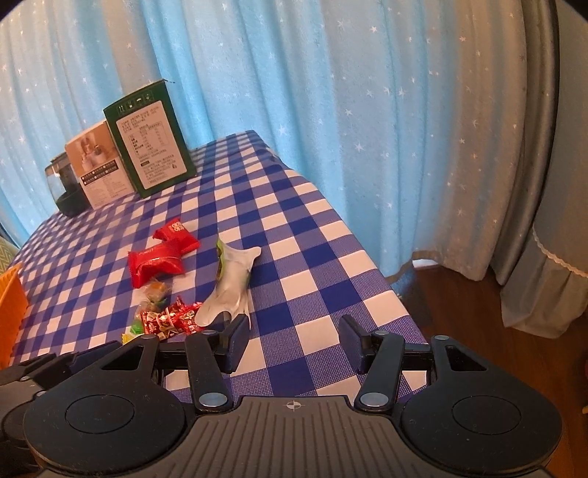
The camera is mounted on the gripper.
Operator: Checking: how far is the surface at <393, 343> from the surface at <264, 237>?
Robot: Estimated: 23.5 centimeters.
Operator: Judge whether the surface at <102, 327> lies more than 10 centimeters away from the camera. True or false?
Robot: true
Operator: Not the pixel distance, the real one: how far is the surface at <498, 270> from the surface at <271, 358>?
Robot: 121.9 centimeters
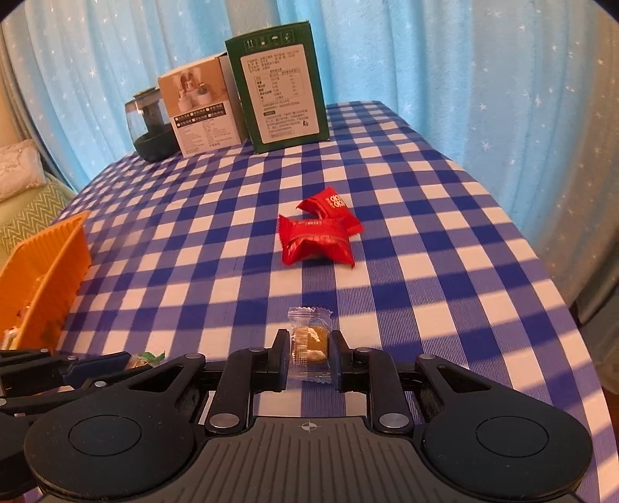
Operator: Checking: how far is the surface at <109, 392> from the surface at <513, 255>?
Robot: Estimated: 29.4 centimeters.
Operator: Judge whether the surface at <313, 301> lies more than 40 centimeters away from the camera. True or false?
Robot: false
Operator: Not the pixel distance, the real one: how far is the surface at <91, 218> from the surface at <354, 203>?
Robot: 47.5 centimeters
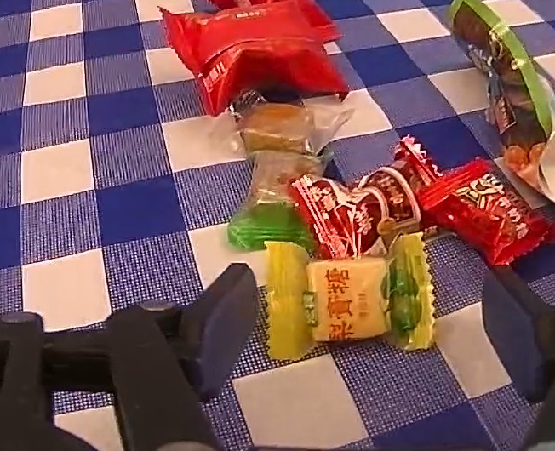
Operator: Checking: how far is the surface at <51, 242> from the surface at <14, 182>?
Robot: Estimated: 3.4 centimeters.
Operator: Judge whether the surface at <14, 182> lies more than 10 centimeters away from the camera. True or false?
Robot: true
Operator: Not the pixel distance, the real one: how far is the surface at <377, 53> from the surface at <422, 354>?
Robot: 15.1 centimeters
